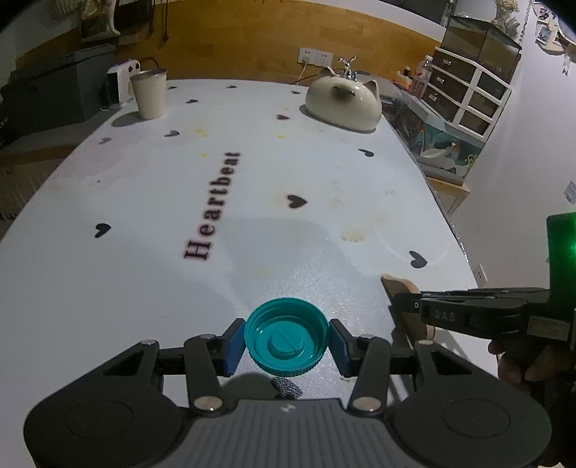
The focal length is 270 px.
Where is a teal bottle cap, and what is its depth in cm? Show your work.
Pixel: (287, 337)
Edges: (286, 297), (286, 377)
Size in pixels = 377 - 297 = 80 px
Physical size ~ 4.4 cm
Depth = focal length * physical size / size in pixels = 270 * 4.4 / 80 = 14.8 cm
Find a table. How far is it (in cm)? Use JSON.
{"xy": [144, 202], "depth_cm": 31.2}
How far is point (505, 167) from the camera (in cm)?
72.8
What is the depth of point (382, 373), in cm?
7.4
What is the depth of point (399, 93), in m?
0.935
